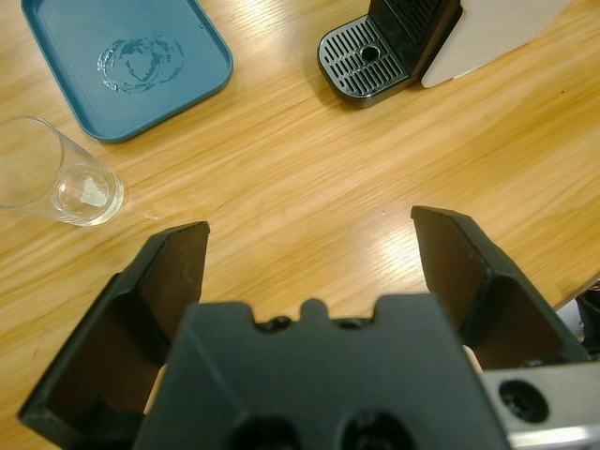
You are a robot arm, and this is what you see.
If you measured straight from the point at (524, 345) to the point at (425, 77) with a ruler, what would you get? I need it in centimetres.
31
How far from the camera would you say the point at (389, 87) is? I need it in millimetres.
286
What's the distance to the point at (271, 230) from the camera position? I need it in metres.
0.28
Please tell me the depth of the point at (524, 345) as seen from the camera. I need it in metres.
0.07
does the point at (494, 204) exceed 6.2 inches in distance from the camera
Yes.
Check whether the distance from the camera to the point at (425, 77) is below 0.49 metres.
Yes.
